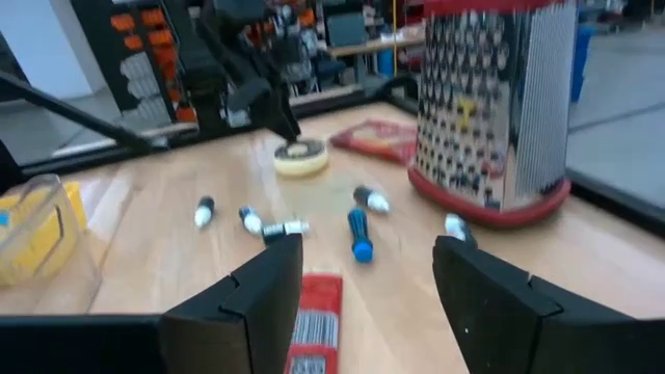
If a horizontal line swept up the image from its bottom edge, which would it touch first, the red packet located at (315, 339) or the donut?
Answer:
the red packet
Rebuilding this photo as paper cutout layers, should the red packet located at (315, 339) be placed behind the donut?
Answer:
no
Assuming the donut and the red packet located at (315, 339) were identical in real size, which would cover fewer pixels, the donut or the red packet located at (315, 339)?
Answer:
the donut
